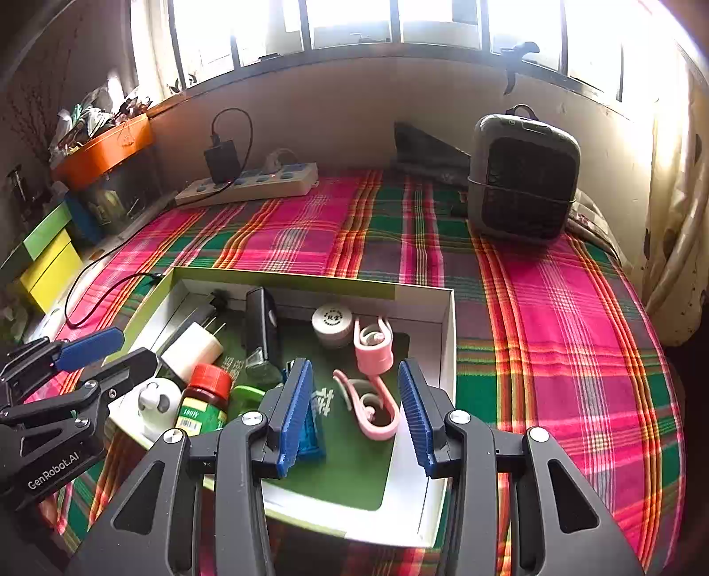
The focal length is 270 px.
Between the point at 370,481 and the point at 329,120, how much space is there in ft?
1.519

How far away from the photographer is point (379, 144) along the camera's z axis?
390 mm

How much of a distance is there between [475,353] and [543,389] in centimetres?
5.8

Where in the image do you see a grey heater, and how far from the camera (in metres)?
(523, 177), 0.200 metres

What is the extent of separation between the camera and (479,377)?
0.161 meters

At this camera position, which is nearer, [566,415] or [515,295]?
[566,415]

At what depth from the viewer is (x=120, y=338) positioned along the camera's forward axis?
0.135 meters

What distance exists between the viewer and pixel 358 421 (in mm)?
133

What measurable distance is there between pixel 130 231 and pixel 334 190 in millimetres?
412

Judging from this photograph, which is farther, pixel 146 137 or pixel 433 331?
pixel 146 137

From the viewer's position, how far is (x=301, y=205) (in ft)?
1.117

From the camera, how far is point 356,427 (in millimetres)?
146

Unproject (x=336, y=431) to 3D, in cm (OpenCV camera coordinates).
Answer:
(-0.9, 7.7, 14.4)

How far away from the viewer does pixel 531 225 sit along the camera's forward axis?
0.743ft

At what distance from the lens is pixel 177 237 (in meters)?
0.330

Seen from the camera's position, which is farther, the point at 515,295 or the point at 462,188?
the point at 462,188

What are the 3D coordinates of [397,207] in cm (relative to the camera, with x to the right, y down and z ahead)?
(5.5, -11.2, 31.9)

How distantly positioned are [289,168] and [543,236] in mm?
363
